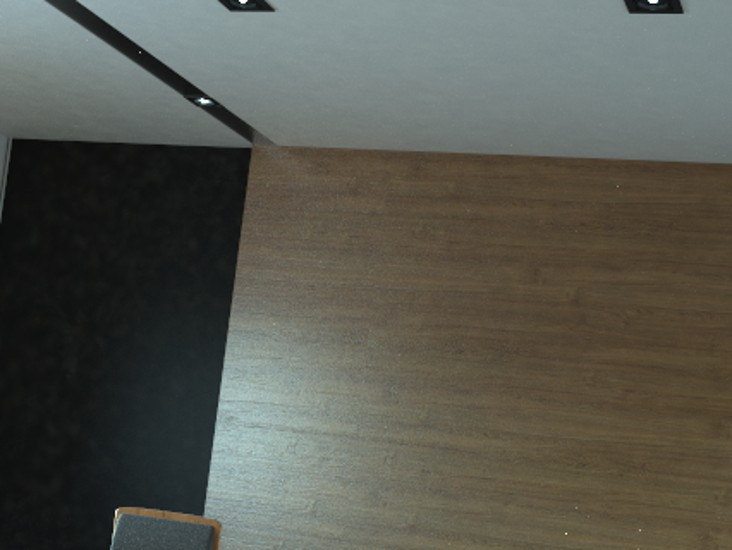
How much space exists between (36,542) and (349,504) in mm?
2535

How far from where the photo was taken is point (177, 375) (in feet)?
36.6

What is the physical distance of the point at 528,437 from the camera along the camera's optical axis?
1017 centimetres

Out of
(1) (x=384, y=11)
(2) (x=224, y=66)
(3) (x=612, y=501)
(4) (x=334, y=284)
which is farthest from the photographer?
(4) (x=334, y=284)

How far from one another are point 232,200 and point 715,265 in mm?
3504

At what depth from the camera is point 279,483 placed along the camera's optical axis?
1065 cm

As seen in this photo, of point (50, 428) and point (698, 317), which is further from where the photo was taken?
point (50, 428)

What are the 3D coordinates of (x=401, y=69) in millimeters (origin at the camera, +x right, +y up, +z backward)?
(195, 1166, -8851)

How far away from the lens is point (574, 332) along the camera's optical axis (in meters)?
10.2

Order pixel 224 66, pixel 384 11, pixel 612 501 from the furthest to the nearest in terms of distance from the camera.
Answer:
pixel 612 501 > pixel 224 66 > pixel 384 11

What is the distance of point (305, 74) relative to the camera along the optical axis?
9190 millimetres

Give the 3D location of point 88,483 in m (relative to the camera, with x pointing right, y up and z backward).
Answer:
(-2.08, -1.56, -11.21)

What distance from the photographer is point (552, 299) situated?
10.3 metres

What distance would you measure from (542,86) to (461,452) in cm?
270

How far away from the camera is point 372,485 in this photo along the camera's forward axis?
10.4m

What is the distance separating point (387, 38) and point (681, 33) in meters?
1.56

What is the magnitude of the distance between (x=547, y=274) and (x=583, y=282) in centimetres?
25

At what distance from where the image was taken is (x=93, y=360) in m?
11.4

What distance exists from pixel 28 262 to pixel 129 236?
880mm

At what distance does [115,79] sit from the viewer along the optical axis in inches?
386

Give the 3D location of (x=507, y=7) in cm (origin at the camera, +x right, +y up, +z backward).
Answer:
(68, 129, -760)

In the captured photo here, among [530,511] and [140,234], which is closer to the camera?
[530,511]
